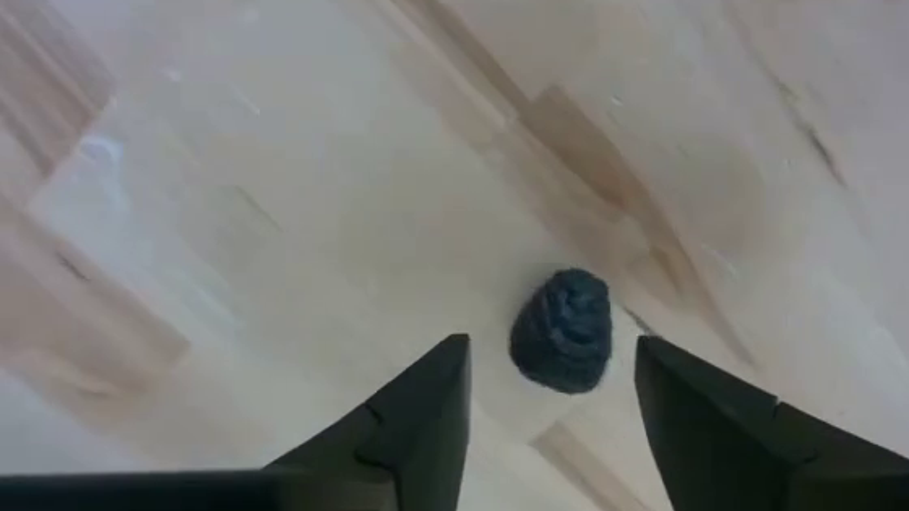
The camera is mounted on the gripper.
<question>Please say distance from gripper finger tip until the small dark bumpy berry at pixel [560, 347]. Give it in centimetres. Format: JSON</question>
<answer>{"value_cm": 1.0}</answer>
